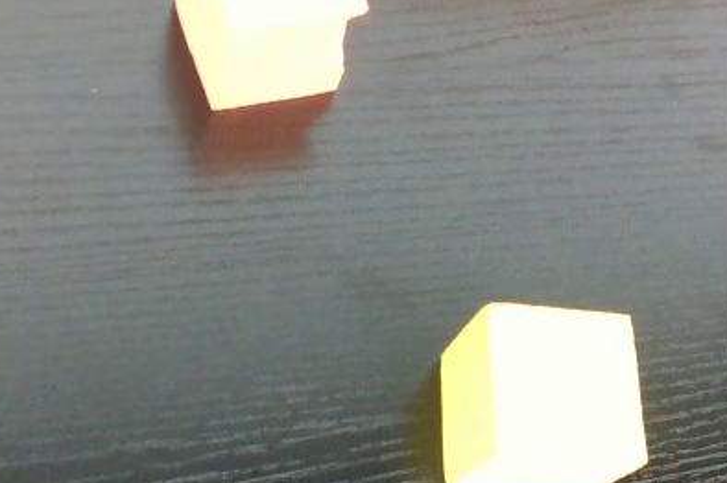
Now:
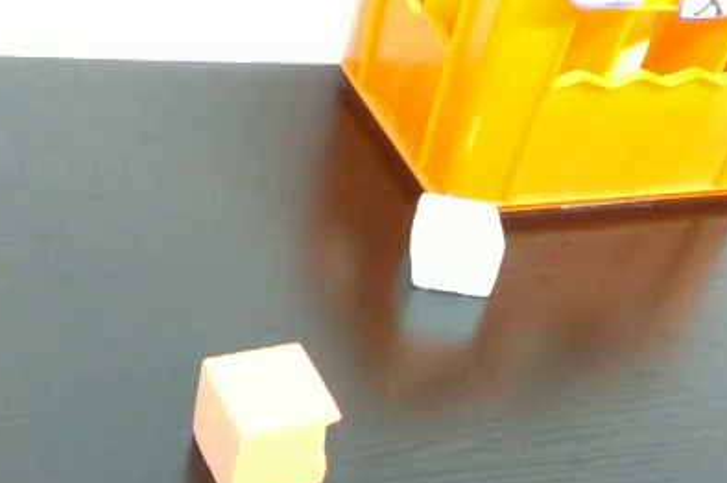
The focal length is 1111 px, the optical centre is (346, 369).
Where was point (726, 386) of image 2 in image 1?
out of view
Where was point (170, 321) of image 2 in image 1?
out of view
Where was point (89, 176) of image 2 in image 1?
out of view
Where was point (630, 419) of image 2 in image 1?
out of view
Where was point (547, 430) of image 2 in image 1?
[636, 39]
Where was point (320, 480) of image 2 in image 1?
[334, 85]
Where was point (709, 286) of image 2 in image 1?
out of view
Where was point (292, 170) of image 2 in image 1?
out of view
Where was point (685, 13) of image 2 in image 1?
out of view
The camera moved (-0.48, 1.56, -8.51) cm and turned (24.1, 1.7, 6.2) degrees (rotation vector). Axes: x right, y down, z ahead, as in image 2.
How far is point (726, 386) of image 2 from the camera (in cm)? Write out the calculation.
Same point in image 1: out of view, so can't triangulate
Depth ≈ 49.6 cm
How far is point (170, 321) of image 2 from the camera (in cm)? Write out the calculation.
Same point in image 1: out of view, so can't triangulate
Depth ≈ 45.7 cm
